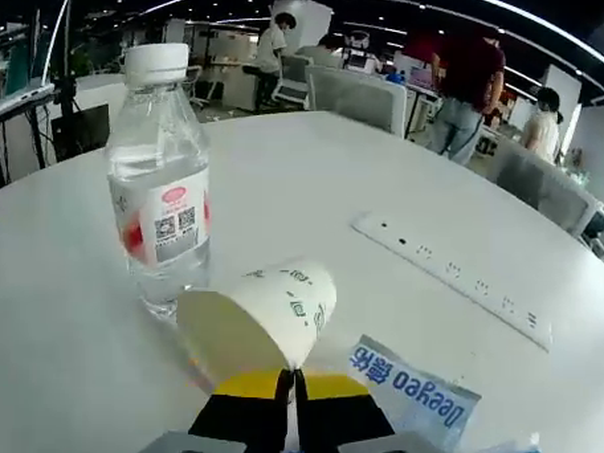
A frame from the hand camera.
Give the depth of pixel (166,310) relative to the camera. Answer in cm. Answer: 17.9 centimetres.
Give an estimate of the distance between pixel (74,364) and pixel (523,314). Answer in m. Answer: 0.464 metres.
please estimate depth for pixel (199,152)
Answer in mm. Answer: 139 millimetres.
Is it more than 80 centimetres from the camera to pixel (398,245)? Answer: No.
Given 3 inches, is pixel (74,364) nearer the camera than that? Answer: No.
